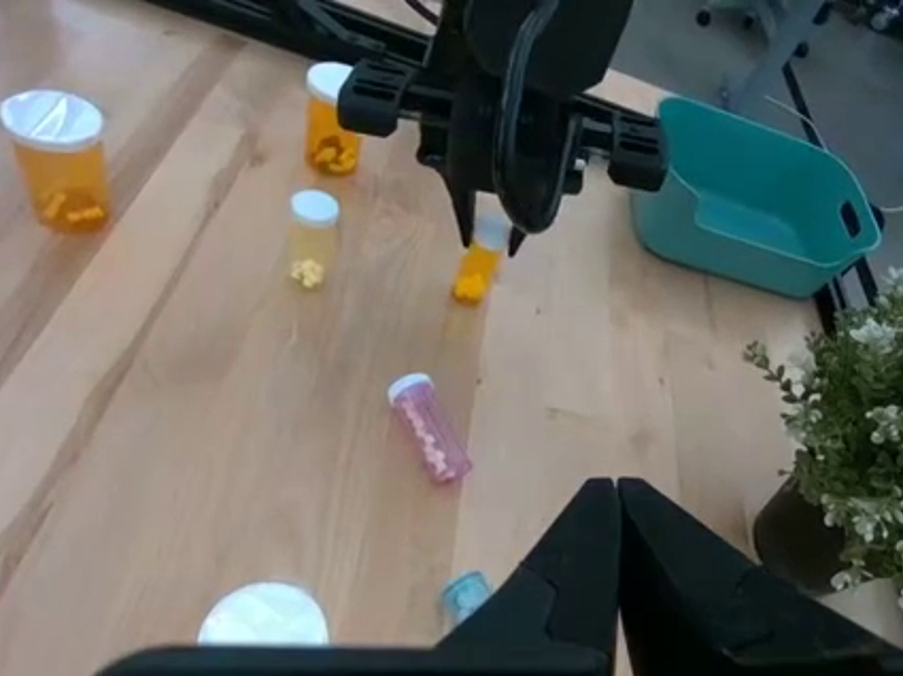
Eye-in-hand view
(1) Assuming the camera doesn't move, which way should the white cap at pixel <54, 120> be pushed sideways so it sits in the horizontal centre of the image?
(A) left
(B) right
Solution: B
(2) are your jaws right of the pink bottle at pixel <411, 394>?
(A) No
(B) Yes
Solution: B
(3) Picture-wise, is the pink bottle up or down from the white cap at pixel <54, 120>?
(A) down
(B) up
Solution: A
